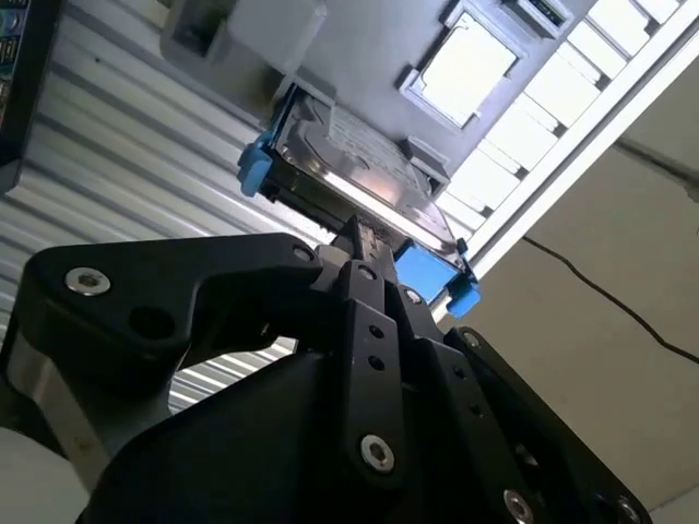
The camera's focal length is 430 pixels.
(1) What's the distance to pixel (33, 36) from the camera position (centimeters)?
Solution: 27.0
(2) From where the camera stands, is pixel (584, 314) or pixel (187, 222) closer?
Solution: pixel (187, 222)
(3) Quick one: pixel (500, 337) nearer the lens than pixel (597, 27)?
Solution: Nope.
